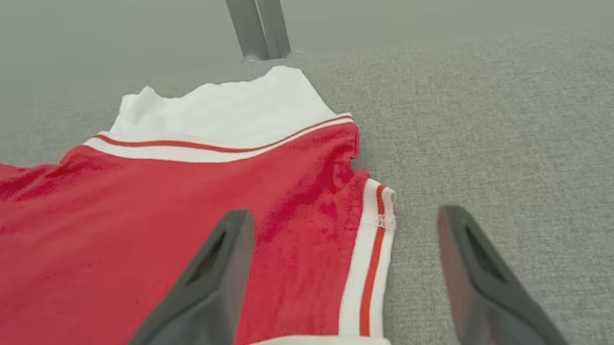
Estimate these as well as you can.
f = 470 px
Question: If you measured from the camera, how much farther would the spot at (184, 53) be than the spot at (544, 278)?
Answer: 54.3 centimeters

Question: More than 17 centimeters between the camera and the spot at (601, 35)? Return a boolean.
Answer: true

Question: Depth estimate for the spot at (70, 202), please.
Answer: 25.0 centimeters

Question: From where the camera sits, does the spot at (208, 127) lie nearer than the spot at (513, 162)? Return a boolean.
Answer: false

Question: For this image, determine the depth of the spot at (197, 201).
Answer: 22.8 centimeters

